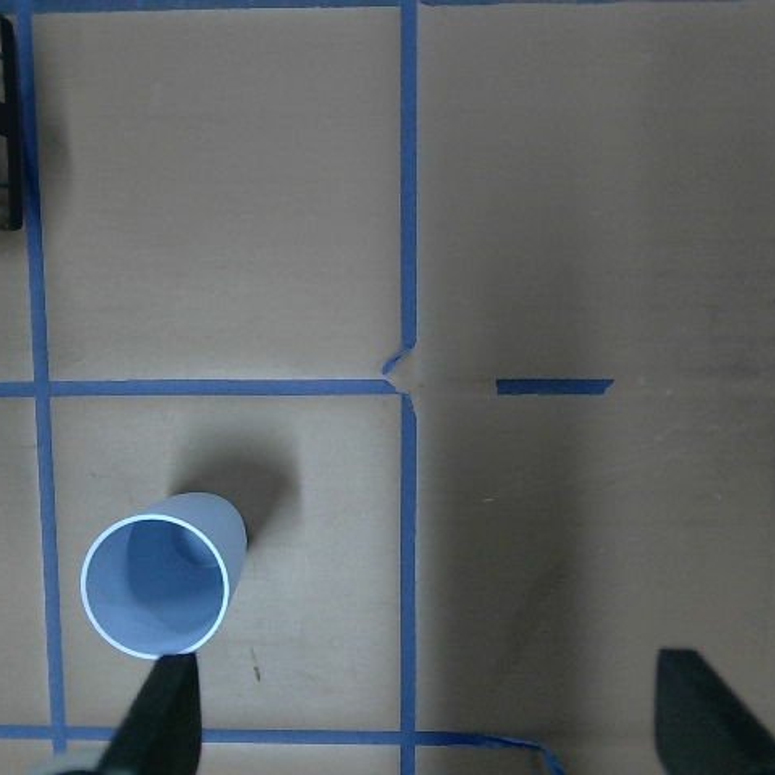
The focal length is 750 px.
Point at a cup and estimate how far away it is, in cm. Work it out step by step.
Location: (160, 577)
Edges: (89, 618), (246, 543)
Span in the image = √((246 - 89)² + (618 - 543)²) = 174 px
Real span ≈ 9.9 cm
Depth = focal length × real span / span in the image = 750 × 9.9 / 174 = 42.7 cm
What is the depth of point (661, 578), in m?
0.488
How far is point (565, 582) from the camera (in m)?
0.490
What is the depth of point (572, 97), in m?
0.459
